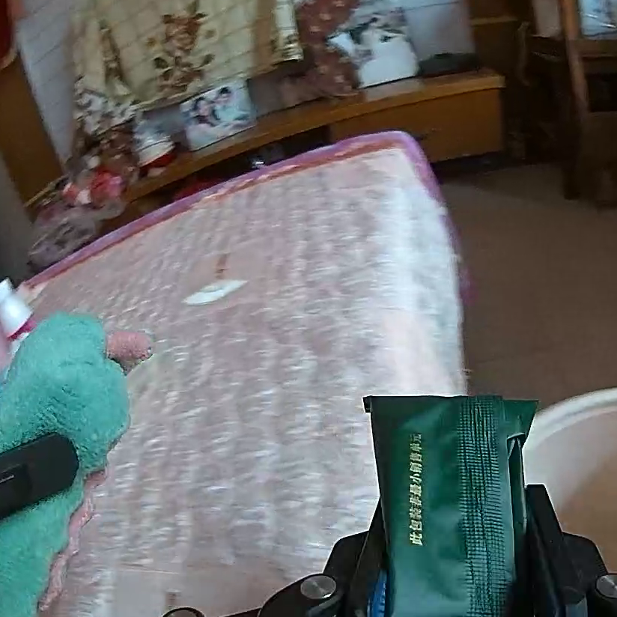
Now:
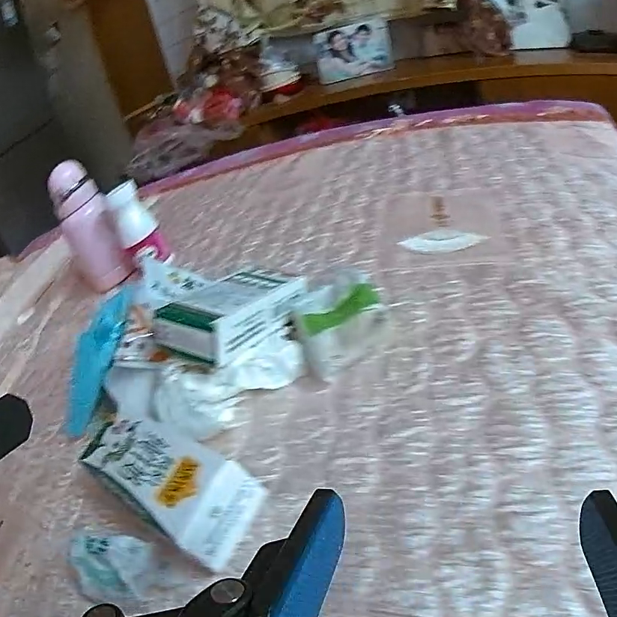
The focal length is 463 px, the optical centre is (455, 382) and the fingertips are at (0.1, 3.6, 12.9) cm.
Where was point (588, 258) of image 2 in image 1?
[312, 281]
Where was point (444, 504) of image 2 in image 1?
[165, 487]
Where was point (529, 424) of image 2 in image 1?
[226, 422]
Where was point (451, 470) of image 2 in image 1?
[173, 463]
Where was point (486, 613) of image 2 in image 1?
[172, 557]
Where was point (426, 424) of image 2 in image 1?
[166, 433]
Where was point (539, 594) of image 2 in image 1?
[204, 541]
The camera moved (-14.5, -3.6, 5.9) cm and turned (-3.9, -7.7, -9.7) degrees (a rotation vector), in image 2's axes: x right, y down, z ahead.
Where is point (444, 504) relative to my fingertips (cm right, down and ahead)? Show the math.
Match in image 1: (165, 487)
Lens distortion: too large to triangulate
Depth ≈ 20.2 cm
Right of the camera ≈ -0.5 cm
Down from the camera ≈ 5.5 cm
Offset = (right, down, depth) − fingertips = (-0.5, 5.5, 20.2) − (0.1, 3.6, 12.9) = (-0.6, 1.9, 7.3) cm
Would the fingertips close on that exact spot? no
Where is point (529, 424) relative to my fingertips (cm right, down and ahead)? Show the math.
Match in image 1: (226, 422)
Lens distortion: too large to triangulate
Depth ≈ 22.4 cm
Right of the camera = (x − centre x) × depth ÷ focal length = (529 − 455) × 22.4 ÷ 463 = 3.6 cm
Down from the camera = (y − centre y) × depth ÷ focal length = (424 − 382) × 22.4 ÷ 463 = 2.0 cm
Offset = (right, down, depth) − fingertips = (3.6, 2.0, 22.4) − (0.1, 3.6, 12.9) = (3.5, -1.6, 9.5) cm
Would the fingertips close on that exact spot? no
